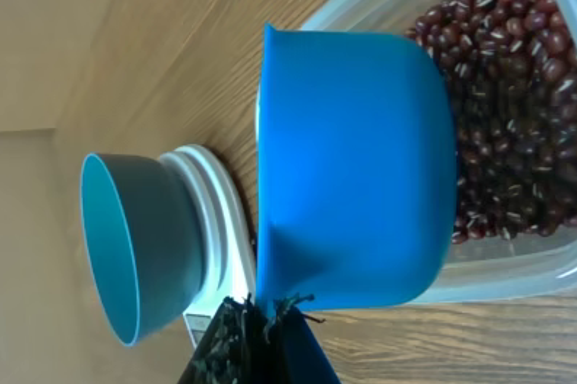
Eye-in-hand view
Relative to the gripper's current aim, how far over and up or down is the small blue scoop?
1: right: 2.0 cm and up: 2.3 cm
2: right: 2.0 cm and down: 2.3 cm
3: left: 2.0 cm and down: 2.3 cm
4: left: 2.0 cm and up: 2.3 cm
1
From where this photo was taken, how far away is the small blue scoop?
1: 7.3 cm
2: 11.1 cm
2
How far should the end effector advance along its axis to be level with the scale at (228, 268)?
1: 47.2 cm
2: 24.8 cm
2
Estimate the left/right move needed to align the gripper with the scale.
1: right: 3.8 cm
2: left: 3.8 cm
2
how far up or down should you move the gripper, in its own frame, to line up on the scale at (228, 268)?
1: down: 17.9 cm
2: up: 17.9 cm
1
